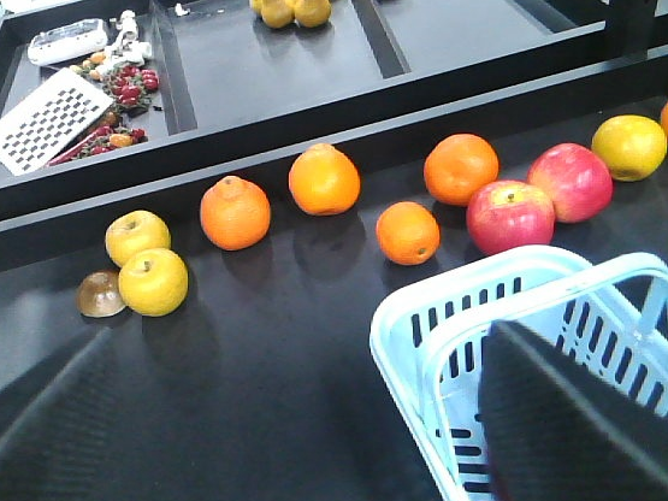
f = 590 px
Can you tell if the spot at pixel <359, 410> is more than 0.3m away from the camera? Yes or no?
yes
Judging from the image, how far is the spot at pixel <289, 88> from the spot at pixel <543, 0> in m?
0.518
Check if the spot at pixel <516, 351> is closer to camera than the spot at pixel <237, 455>. Yes or no?
yes
How far does the camera sit from the spot at pixel <242, 155> in m?
0.903
Could you work out the distance between the spot at pixel <237, 455> and the spot at pixel <359, 410> in m?
0.125
distance camera the spot at pixel <289, 88>
Use m.
1.053
